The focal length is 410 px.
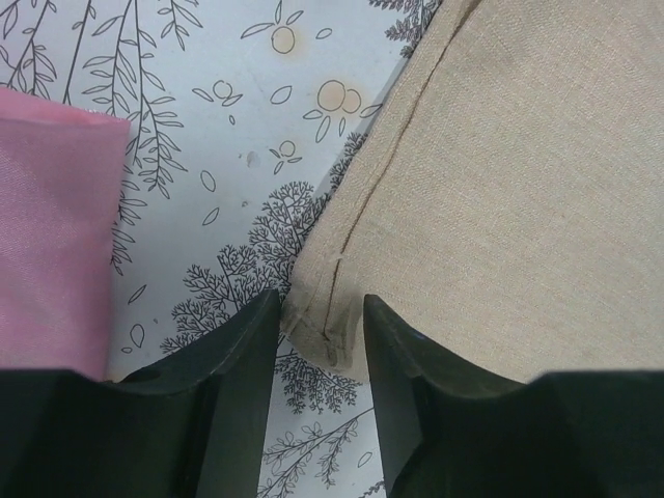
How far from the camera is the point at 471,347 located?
180mm

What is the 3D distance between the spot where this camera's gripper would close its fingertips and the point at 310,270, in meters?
0.01

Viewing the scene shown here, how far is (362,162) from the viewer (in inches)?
5.81

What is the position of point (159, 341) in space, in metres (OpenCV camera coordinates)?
(-0.059, 0.032, 0.145)

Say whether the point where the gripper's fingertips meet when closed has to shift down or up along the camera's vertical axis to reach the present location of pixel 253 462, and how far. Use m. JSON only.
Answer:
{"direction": "down", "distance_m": 0.034}

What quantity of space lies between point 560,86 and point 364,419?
0.528 feet

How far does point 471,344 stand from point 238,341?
0.12m

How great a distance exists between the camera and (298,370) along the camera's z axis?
163 millimetres

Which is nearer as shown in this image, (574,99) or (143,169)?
(143,169)

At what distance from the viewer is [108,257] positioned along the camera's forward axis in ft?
0.40

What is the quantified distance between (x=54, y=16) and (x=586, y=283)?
23.0 centimetres

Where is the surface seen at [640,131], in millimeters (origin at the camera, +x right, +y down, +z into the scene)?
(139, -53, 177)

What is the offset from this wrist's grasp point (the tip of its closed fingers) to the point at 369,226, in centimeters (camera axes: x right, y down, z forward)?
(1.9, -2.8, 0.5)

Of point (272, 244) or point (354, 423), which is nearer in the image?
point (272, 244)

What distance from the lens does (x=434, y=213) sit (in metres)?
0.16

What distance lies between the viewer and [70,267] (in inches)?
4.43

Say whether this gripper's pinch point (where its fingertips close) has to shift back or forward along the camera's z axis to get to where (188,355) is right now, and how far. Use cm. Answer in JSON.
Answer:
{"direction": "back", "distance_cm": 6.3}

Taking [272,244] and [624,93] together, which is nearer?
[272,244]

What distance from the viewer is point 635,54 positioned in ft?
0.55

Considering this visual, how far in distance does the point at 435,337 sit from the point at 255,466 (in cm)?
9.7

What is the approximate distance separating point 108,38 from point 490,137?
0.452 feet

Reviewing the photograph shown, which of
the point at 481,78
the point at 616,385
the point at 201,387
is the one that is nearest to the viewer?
the point at 616,385

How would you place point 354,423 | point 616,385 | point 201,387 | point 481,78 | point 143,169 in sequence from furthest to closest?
point 354,423, point 481,78, point 143,169, point 201,387, point 616,385

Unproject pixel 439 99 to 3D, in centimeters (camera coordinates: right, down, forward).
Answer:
(4.3, -5.7, 15.1)

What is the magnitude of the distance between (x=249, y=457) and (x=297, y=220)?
81 millimetres

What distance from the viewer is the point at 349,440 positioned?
0.18 m

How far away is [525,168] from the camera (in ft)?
0.55
